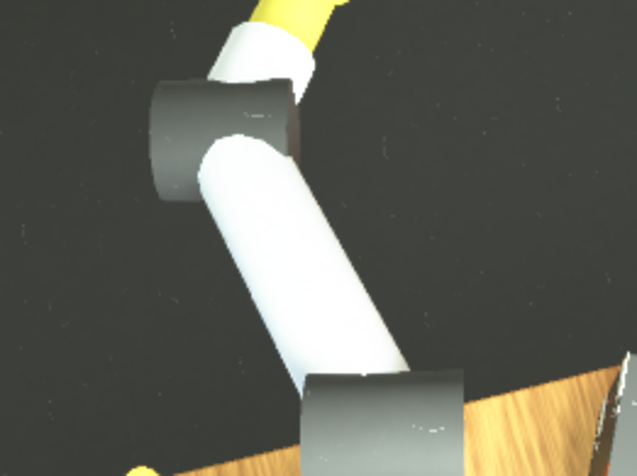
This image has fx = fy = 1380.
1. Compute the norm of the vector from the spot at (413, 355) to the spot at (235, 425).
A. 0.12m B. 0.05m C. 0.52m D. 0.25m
D
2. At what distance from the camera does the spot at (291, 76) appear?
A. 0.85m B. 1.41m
A
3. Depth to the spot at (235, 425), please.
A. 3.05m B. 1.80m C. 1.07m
B
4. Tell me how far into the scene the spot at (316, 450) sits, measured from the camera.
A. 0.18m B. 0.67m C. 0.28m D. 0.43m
B
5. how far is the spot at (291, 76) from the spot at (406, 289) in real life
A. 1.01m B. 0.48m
A
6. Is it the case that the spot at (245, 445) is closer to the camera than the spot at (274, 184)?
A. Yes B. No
B
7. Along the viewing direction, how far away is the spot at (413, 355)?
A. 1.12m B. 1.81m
B
